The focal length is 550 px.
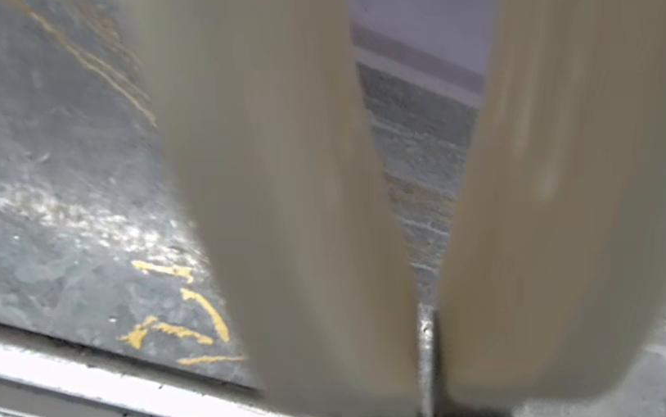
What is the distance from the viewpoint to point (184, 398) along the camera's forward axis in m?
0.158

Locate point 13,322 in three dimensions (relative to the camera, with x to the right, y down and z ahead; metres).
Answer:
(-0.080, 0.029, 0.158)

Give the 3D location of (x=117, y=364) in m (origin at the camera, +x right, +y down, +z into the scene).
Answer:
(-0.056, 0.040, 0.159)

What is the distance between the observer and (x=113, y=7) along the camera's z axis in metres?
0.143

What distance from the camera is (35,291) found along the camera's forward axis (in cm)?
15.6

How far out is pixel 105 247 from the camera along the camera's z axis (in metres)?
0.153

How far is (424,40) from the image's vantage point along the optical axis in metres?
0.136

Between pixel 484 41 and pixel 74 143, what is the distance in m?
0.103

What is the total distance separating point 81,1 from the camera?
143mm

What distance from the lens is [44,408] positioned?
0.160m

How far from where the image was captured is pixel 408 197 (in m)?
0.145

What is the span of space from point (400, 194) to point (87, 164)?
7.7 centimetres

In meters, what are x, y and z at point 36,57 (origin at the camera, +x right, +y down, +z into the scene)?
(-0.066, -0.031, 0.146)

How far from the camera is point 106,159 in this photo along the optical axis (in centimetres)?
14.9

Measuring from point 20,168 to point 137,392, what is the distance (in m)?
0.060
